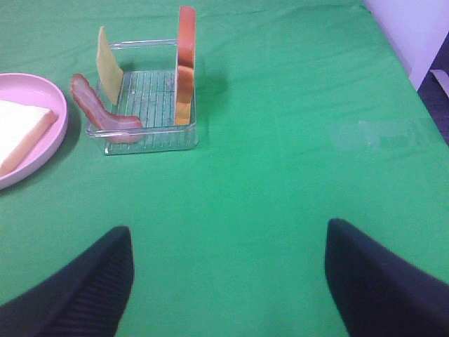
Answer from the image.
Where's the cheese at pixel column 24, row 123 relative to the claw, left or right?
left
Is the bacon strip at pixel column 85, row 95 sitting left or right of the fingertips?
left
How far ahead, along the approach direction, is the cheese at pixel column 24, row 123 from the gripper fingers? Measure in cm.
around 35.1cm
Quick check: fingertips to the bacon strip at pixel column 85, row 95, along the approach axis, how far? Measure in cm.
around 32.5cm
